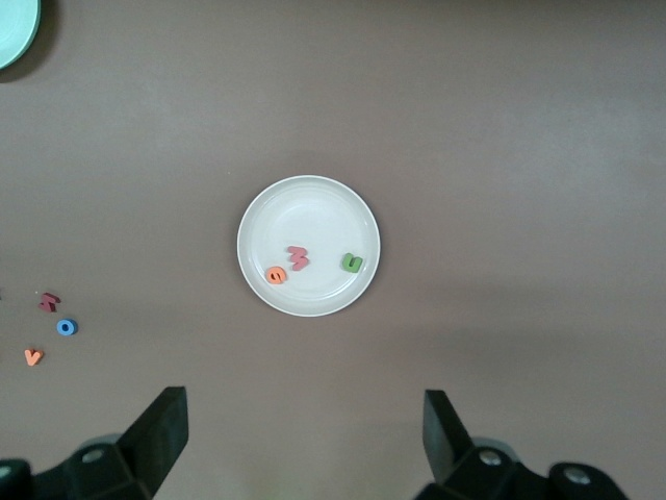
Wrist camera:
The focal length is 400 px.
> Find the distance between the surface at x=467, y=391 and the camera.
Depth: 62.1 centimetres.
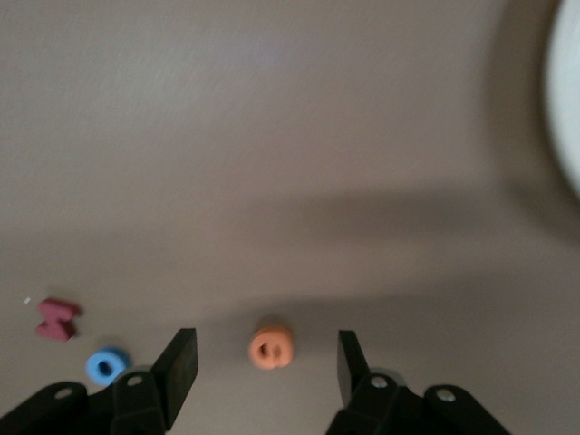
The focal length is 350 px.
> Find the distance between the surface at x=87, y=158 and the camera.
Depth: 20.4 centimetres.
